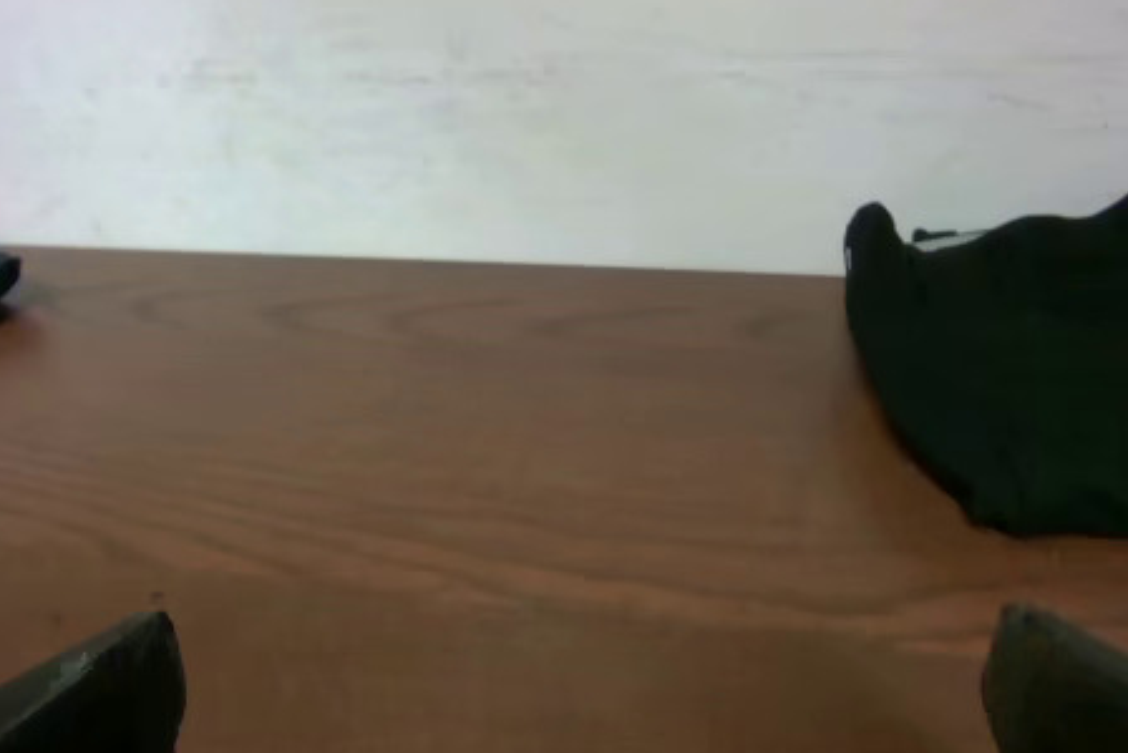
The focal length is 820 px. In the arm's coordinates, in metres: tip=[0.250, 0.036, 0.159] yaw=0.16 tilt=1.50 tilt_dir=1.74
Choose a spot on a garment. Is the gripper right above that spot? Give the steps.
Garment: pixel (1124, 356)
Where the gripper would land: below the image
Gap right in the image: about 0.268 m
Gap up in the image: about 0.304 m
Image right, in the arm's axes = (cos(yaw), sin(yaw)) = (cos(0.16), sin(0.16)) = (0.987, 0.159)
Image up, in the arm's axes = (-sin(yaw), cos(yaw)) = (-0.159, 0.987)
Move = gap right * image right + gap up * image up = 0.268 * (0.987, 0.159) + 0.304 * (-0.159, 0.987) = (0.216, 0.343) m
Target = tip + move = (0.250, 0.036) + (0.216, 0.343) = (0.466, 0.379) m
Length of the move = sqrt(0.216^2 + 0.343^2) = 0.405 m
Lined up (within 0.02 m)? 0.405 >= 0.02, so no
